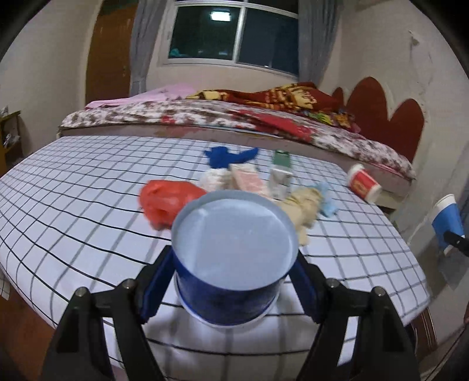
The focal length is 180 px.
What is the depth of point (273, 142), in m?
0.578
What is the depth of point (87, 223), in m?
0.188
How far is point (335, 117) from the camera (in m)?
1.144
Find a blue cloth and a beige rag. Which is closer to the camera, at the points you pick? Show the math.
Blue cloth: pixel (229, 157), depth ~ 34.1 cm
Beige rag: pixel (302, 205), depth ~ 23.1 cm
Compare the depths: 23.1 < 34.1
Answer: beige rag
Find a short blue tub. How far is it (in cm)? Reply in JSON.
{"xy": [233, 255], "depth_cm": 8.0}
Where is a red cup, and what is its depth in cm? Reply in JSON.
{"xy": [363, 183], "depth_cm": 33.0}
